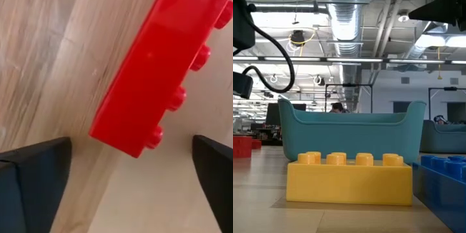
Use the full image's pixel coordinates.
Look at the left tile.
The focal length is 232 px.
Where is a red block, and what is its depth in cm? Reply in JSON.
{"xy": [166, 61], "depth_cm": 8.0}
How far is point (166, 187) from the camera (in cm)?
11.1
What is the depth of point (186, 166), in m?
0.109
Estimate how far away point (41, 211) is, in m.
0.073
